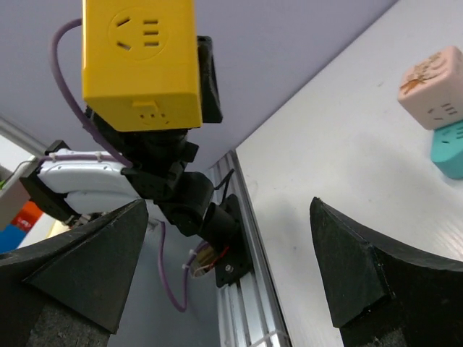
Turn the picture a quarter turn counterclockwise: would the yellow plug seen at <140, 69> be below or above the pink cube seen at <431, 84>?

below

If you stood behind the lens, would the pink cube seen at <431, 84> be on your right compared to the yellow plug seen at <140, 69>?

yes

A caption banner slides in from one edge of the photo. From which edge, top or bottom, must it come to cover the yellow plug seen at <140, 69> before the blue plug seen at <447, 140>?

top

Using a heat-style depth colormap where near is light and far is dark, would the blue plug seen at <447, 140> or the yellow plug seen at <140, 69> be the darker patch? Answer the yellow plug seen at <140, 69> or the blue plug seen at <447, 140>.

the blue plug

Which would a lidar pulse from the camera bounce back from sooner: the blue plug seen at <447, 140> or the yellow plug seen at <140, 69>?

the yellow plug

Does dragging the blue plug seen at <447, 140> leftward take it away from the middle of the image?

no

